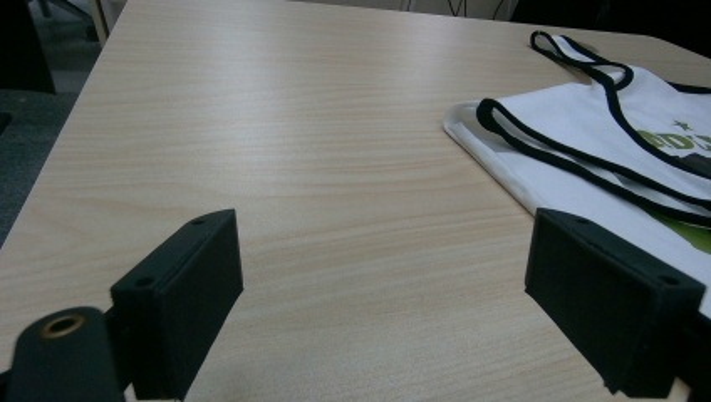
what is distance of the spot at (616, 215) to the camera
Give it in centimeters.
The depth is 20.7 centimeters.

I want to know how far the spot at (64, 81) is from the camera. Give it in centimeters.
Roughly 141.4 centimeters from the viewpoint.

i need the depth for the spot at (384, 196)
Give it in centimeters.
Depth: 19.0 centimeters.

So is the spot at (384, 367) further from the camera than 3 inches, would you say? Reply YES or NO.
YES.

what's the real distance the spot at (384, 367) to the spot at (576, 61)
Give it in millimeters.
Around 424 millimeters, point to point.

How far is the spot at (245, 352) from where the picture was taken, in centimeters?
It's about 12.0 centimeters away.

